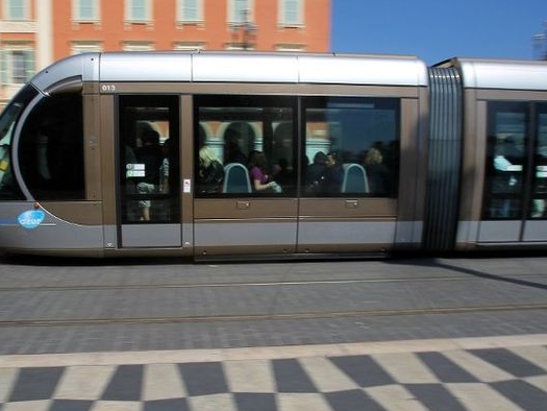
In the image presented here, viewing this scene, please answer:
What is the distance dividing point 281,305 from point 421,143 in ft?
12.0

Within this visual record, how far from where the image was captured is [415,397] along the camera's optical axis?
4.16 m

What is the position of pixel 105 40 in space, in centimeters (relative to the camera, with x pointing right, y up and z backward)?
(-914, 900, -3435)

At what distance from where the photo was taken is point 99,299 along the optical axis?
7029 millimetres

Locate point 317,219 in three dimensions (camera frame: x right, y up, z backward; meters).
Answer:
(0.63, -0.20, -8.99)

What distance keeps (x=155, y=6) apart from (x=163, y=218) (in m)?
28.3

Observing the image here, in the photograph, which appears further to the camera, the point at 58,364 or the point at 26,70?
the point at 26,70

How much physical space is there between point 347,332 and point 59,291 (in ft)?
11.8

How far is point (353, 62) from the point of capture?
8950 millimetres

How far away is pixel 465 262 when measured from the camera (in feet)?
31.2

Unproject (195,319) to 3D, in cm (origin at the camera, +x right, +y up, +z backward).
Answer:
(-78, -114, -626)

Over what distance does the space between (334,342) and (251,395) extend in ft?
4.78

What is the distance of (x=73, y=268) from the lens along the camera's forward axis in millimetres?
8835

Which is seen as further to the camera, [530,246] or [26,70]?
[26,70]

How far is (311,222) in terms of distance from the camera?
29.5 ft

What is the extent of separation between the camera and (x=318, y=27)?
115ft

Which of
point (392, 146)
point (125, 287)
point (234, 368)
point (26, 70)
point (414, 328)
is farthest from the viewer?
point (26, 70)

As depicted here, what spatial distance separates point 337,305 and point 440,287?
5.36 ft

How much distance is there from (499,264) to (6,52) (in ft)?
100

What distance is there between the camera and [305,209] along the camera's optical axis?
8.95 metres

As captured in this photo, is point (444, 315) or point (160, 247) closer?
point (444, 315)

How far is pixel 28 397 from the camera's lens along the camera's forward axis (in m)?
4.13

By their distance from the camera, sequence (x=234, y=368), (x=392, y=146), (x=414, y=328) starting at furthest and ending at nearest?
(x=392, y=146) → (x=414, y=328) → (x=234, y=368)
